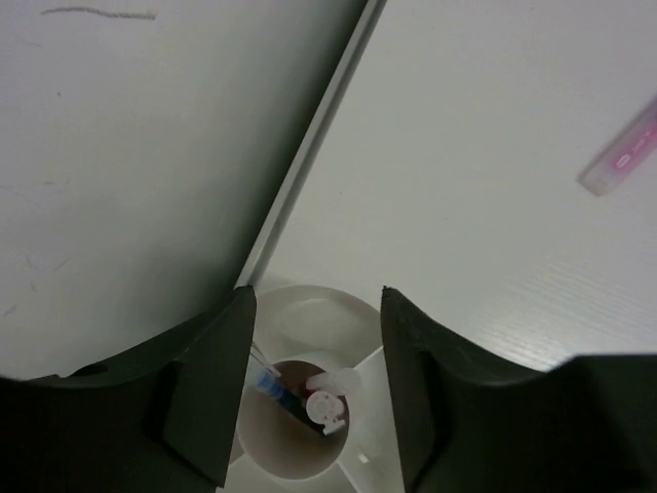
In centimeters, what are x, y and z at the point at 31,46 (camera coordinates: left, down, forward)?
(15.1, -10.0, 20.0)

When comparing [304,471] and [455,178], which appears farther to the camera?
[455,178]

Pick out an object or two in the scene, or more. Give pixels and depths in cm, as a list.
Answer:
- blue pen (269, 386): 21.1 cm

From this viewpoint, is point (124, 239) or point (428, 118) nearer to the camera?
point (124, 239)

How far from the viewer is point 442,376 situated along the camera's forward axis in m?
0.070

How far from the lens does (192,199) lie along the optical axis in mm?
358

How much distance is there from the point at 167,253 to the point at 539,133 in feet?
1.118

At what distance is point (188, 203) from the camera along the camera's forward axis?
0.356 meters

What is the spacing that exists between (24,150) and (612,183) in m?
0.408

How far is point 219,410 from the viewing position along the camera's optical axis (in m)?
0.107

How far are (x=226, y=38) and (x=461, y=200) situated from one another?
0.235 meters

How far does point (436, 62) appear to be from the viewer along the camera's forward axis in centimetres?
37.1

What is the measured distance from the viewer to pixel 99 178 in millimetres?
265

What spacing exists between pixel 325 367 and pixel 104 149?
0.198 meters

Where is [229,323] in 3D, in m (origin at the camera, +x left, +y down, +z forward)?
(0.030, 0.022, 0.118)

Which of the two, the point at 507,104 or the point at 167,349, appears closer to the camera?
the point at 167,349

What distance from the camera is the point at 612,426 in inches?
1.29

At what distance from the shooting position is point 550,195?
0.331m
